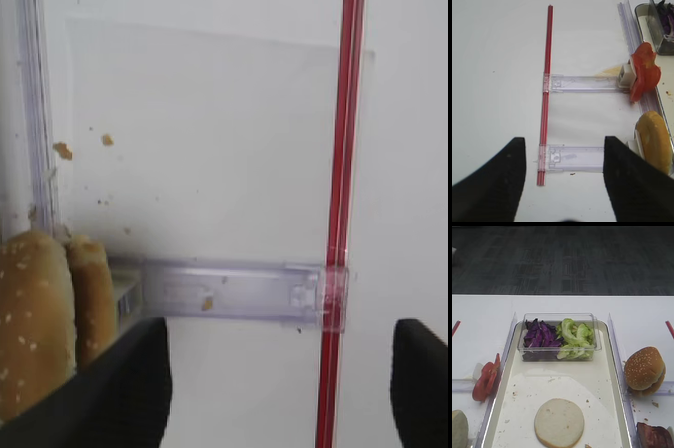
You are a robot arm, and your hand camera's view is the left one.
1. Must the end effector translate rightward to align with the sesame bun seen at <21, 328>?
No.
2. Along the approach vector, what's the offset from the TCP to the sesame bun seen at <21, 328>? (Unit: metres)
About 0.062 m.
